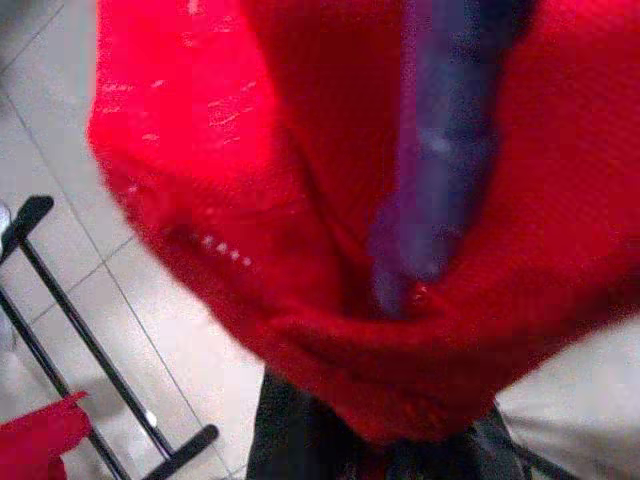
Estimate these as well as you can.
- depth to pixel (275, 378): 0.07 m
- farther from lens, pixel (230, 457) or pixel (306, 436): Pixel (230, 457)
- nearer item, pixel (169, 366) vs pixel (70, 439): Pixel (70, 439)
